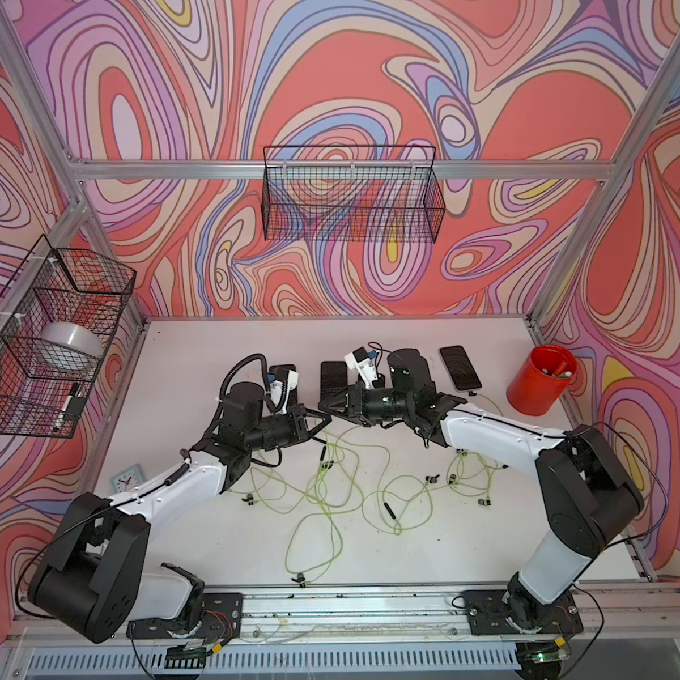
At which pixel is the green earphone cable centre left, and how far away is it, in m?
(309, 579), 0.795 m
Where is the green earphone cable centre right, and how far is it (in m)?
(382, 490), 0.899 m
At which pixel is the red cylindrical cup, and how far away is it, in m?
(547, 370), 1.013 m
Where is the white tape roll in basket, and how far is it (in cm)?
(76, 336), 75.3 cm
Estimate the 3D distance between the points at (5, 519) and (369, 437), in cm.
73.5
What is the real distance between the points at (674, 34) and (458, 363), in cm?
74.8
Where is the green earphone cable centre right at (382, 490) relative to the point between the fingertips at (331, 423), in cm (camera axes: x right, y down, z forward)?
11.3, 15.8, 8.5
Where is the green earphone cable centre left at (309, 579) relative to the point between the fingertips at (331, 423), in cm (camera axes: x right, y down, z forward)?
-4.3, 29.5, -1.9
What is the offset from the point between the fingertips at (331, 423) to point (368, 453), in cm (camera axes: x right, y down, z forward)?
8.9, 9.0, 14.2
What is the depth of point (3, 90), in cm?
74.4
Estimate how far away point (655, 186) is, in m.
0.824
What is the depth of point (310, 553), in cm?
82.6
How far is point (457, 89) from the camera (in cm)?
82.3
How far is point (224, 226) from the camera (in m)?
1.043
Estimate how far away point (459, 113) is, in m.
0.853
